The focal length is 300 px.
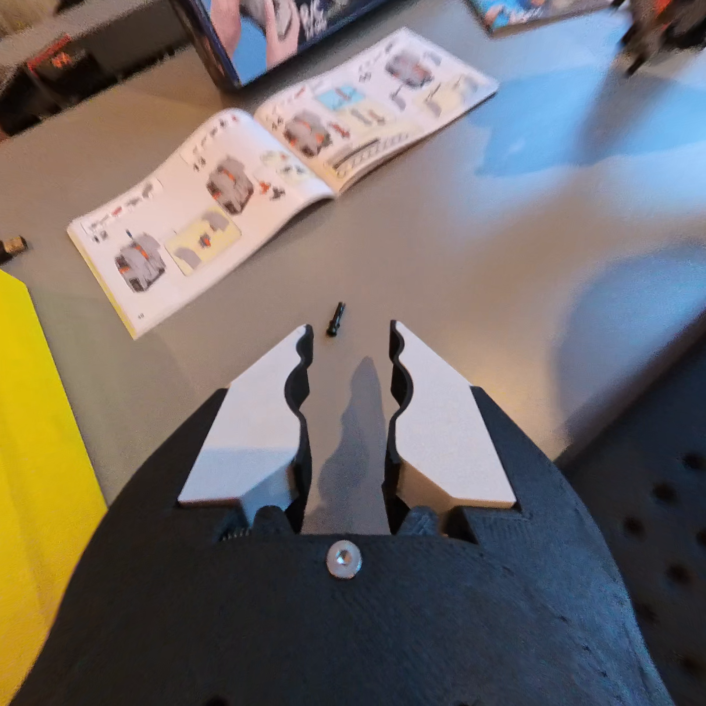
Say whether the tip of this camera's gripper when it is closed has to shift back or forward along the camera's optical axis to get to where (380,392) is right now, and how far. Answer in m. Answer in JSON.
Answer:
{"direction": "forward", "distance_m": 0.030}

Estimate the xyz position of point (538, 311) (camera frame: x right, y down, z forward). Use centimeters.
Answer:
(12.1, -2.7, 19.3)

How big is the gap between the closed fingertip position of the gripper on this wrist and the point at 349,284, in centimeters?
6.6

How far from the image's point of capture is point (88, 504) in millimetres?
159

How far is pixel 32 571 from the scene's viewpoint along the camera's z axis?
11.5cm

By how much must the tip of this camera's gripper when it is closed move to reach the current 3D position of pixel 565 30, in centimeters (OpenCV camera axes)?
(20.3, -29.3, 13.0)

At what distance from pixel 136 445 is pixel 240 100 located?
31.3cm

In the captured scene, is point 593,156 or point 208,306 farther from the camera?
point 593,156

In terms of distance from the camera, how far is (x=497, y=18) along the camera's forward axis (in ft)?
0.941

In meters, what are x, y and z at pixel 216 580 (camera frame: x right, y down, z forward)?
(-0.022, 0.037, 0.048)

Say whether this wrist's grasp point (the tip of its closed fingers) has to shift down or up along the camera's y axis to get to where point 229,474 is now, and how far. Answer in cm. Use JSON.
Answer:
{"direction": "down", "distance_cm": 4.2}

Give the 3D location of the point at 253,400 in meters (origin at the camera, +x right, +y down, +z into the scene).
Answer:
(-0.030, 0.014, 0.088)

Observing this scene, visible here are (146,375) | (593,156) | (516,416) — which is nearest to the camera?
(516,416)

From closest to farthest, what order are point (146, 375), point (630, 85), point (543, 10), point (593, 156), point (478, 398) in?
point (478, 398)
point (146, 375)
point (593, 156)
point (630, 85)
point (543, 10)

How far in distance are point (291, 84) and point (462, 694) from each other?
1.295 ft

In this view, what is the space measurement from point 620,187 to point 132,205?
1.250 feet

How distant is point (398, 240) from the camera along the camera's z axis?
21.9cm

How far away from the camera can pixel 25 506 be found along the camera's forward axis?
0.419 ft

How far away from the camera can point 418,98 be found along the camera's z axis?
0.264 metres

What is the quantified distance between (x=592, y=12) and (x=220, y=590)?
0.508 m

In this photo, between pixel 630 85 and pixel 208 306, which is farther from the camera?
pixel 630 85

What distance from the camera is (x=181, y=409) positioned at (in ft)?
0.614

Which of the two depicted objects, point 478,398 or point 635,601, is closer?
point 478,398

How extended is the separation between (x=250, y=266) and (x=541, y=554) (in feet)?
0.731

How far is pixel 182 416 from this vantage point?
0.186 metres

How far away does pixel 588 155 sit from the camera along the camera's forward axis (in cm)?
23.2

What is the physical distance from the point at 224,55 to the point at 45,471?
1.034 feet
